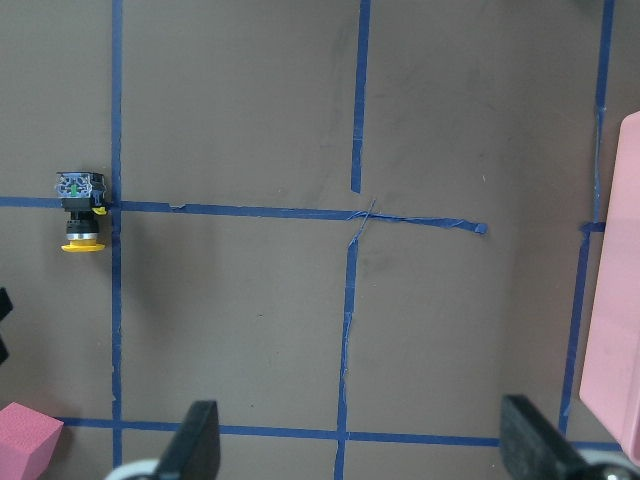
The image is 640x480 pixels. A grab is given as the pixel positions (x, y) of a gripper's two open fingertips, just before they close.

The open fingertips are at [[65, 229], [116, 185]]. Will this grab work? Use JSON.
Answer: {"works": true}

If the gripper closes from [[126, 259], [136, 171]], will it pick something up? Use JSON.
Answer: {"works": false, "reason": "misses"}

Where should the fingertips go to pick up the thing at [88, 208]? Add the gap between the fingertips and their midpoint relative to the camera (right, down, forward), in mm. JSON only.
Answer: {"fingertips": [[65, 213], [121, 207]], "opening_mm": 58, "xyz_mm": [-229, -32, 465]}

